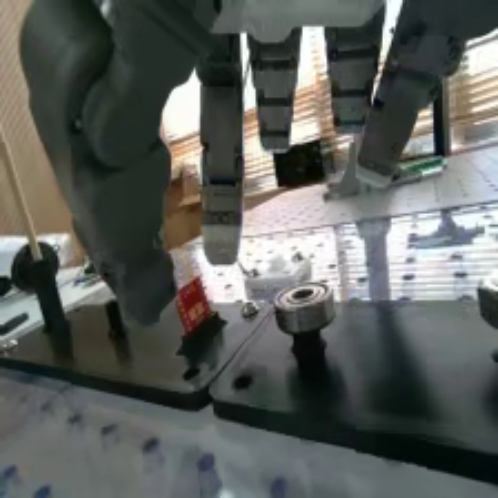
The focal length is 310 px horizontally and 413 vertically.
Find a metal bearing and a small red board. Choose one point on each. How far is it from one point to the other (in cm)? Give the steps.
Metal bearing: pixel (305, 307), depth ≈ 11.2 cm
Small red board: pixel (192, 303), depth ≈ 15.2 cm
Gap in the image plane ≈ 5.0 cm
Depth gap = 15.2 - 11.2 = 4.0 cm
Distance = √(gap in the image plane² + depth gap²) = √(5.0² + 4.0²) = 6.4 cm
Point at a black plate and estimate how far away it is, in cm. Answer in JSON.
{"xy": [416, 383], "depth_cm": 9.2}
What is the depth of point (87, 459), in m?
0.109
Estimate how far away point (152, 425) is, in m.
0.117
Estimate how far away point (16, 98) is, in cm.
218.0
